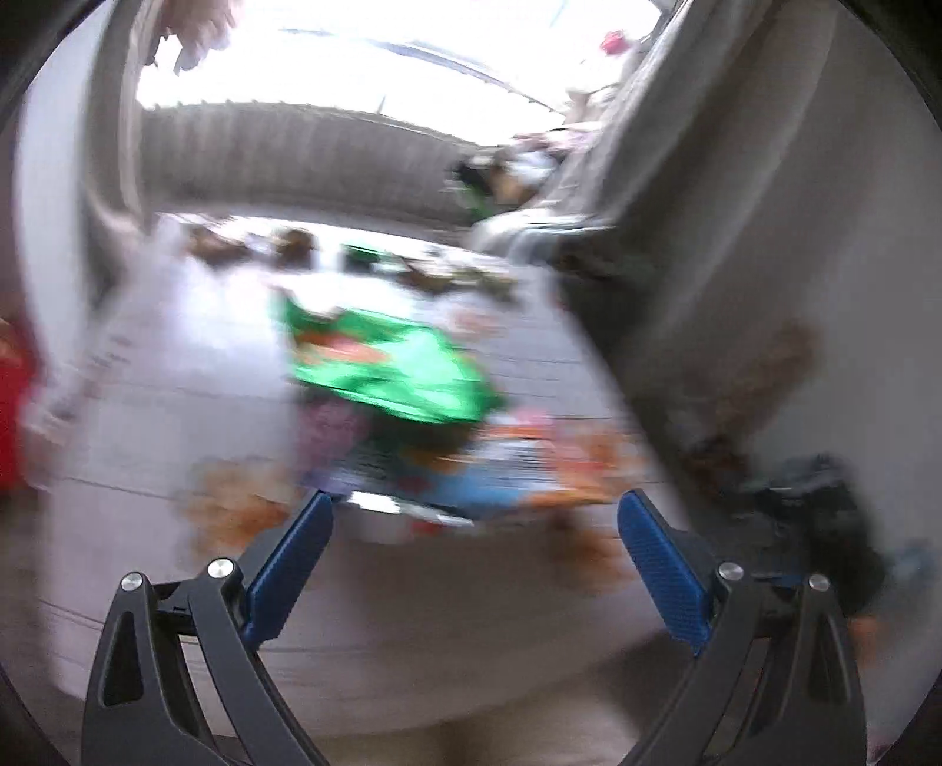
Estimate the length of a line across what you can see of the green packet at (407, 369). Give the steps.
True size ≈ 16.2 cm
Endpoints: (294, 341), (496, 391)
Size in the image = √((496 - 294)² + (391 - 341)²) = 208 px
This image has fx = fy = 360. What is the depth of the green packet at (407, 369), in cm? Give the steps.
Depth = focal length · true size / size in the image = 360 · 16.2 / 208 = 28.0 cm
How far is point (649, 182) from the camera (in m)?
0.94
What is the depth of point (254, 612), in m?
0.06
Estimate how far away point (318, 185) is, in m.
1.69
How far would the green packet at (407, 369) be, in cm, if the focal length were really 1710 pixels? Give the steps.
Depth = focal length · true size / size in the image = 1710 · 16.2 / 208 = 133.2 cm
